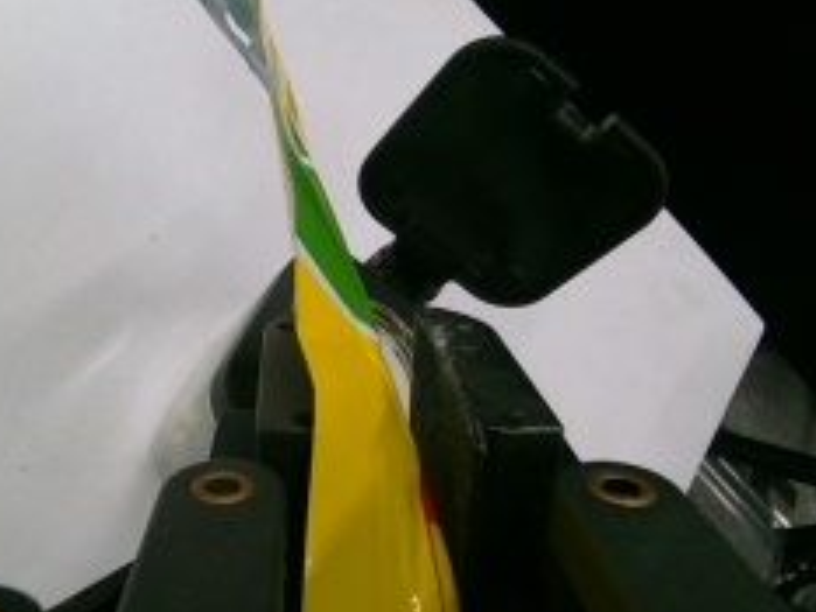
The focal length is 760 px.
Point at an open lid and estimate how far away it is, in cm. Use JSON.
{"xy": [509, 166], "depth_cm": 21.9}
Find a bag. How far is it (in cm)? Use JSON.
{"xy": [362, 519], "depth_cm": 8.4}
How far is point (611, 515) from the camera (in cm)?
7.0
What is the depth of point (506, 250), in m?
0.239
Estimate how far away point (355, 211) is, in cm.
36.8
